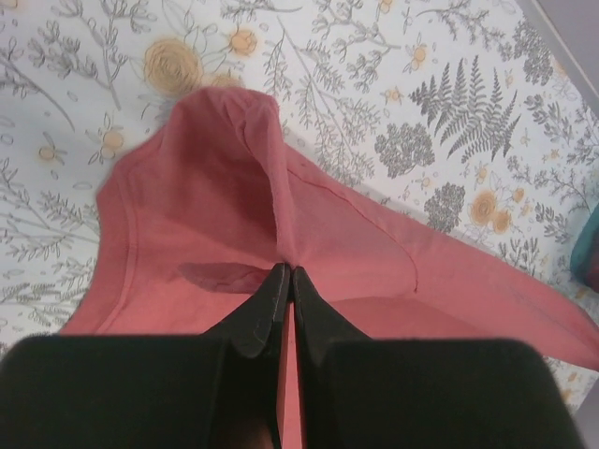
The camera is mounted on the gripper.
Q1. Find the distance between the spot at (454, 166) and the camera. (Unit: cm) Round it.
A1. 39

Q2. At what distance from the camera does the spot at (141, 99) appear? (Unit: cm) Round it.
A2. 26

Q3. Please report the distance between the lens and the spot at (245, 176). (Unit: cm) Round it.
A3. 28

Q4. Estimate depth: the spot at (423, 302). (Unit: cm) Round it.
A4. 39

Q5. Say how far the spot at (460, 281) is from the spot at (245, 176). (Unit: cm) Round it.
A5. 26

Q6. Give me the range from the camera to the spot at (460, 281). (Unit: cm) Round it.
A6. 39

Q7. At what distance from the camera does the spot at (572, 276) appear? (Unit: cm) Round it.
A7. 54

